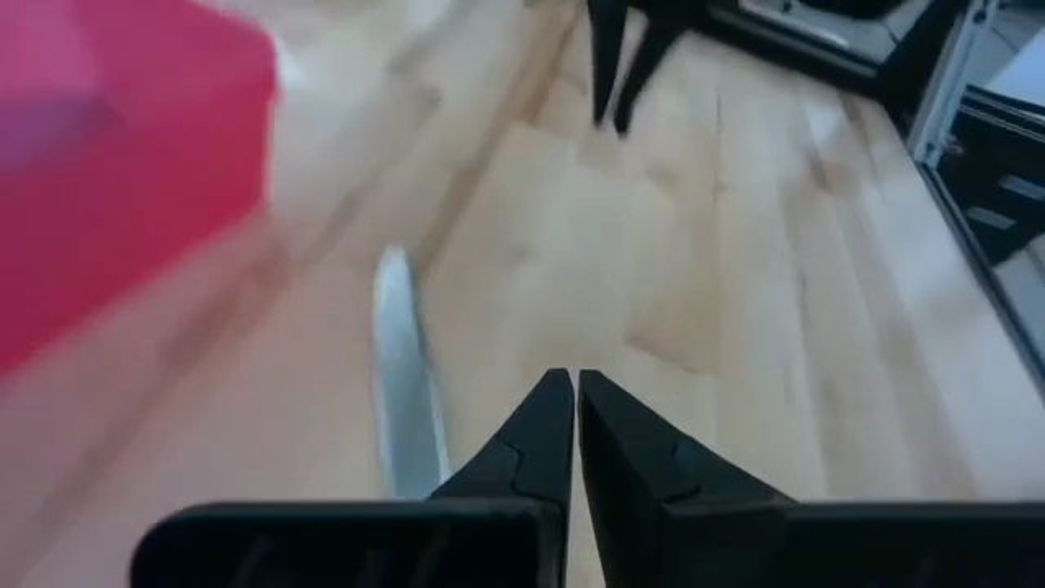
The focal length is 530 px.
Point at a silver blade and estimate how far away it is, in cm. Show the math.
Position in the image: (412, 438)
Edges: (376, 377), (431, 370)
Apparent span = √((431 - 376)² + (377 - 370)²) = 55 px
True span ≈ 1.9 cm
Depth = focal length × true span / apparent span = 530 × 1.9 / 55 = 18.3 cm
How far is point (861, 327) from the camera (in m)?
0.276
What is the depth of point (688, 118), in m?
0.388
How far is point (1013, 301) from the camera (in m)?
0.333
